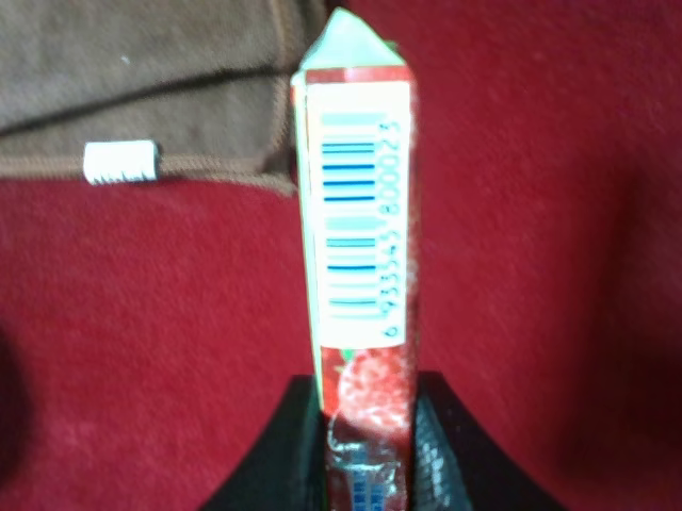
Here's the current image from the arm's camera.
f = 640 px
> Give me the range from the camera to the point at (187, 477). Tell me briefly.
Looks like 11.2 in.
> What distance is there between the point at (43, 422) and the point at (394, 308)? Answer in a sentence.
The distance is about 10.2 in.
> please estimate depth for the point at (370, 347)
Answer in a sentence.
It's about 3.6 in away.
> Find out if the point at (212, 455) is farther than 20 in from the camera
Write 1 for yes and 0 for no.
0
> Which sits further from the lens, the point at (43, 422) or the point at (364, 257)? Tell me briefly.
the point at (43, 422)
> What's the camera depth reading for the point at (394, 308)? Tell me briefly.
About 3.5 in from the camera.
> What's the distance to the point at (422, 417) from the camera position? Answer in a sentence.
It's about 3.8 in away.
